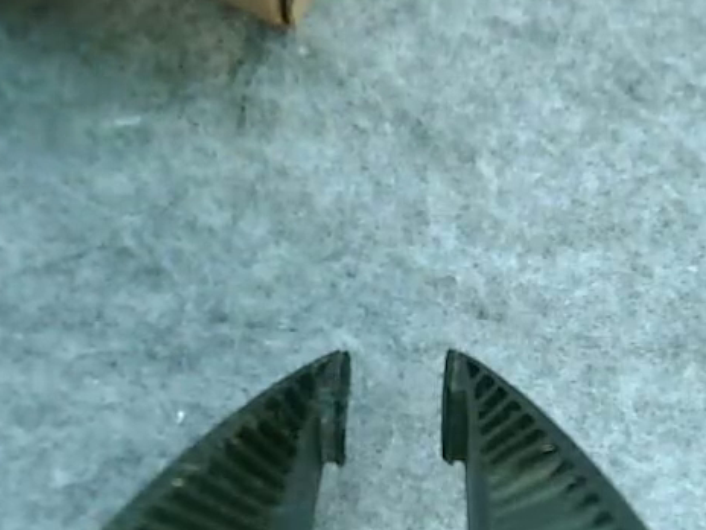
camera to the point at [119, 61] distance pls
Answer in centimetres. Seen from the camera, the point at [119, 61] lies at a depth of 13.6cm.
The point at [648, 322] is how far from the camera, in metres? From the lens, the point at [648, 322] is about 0.138m away.
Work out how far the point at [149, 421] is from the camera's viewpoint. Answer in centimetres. The range from the camera to the point at [149, 421] is 13.1cm.
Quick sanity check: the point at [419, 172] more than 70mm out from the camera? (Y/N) Y
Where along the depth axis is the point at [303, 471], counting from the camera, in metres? The point at [303, 471] lies at roughly 0.097m from the camera.
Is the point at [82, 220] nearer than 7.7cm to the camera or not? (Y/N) N
